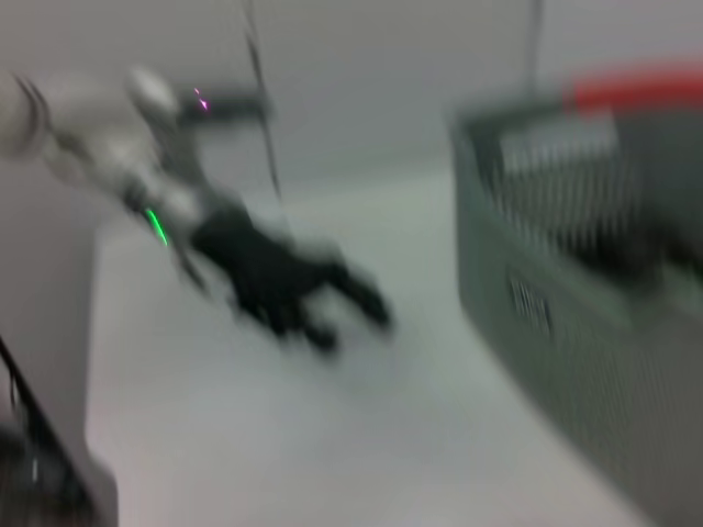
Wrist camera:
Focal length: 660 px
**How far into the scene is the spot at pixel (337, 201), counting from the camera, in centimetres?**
Approx. 78.1 cm.

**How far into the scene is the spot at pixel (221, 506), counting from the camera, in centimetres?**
Approx. 45.1 cm.

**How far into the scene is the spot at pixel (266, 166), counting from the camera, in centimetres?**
Approx. 88.1 cm.

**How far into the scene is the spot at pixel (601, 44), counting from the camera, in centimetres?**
Approx. 75.2 cm.

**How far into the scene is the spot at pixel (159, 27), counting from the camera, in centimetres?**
Approx. 76.2 cm.

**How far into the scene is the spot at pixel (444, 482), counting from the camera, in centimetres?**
Approx. 44.3 cm.

